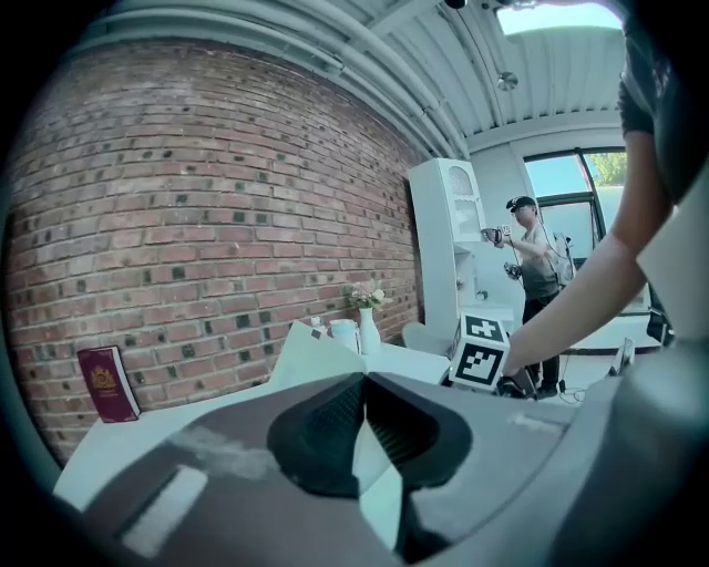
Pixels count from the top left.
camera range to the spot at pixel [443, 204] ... 38.3 inches
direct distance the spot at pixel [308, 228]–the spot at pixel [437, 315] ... 38.6 inches
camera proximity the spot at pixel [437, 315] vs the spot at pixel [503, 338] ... The spot at pixel [503, 338]
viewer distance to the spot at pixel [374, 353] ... 26.7 inches
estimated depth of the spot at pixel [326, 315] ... 27.2 inches
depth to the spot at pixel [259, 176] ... 19.6 inches
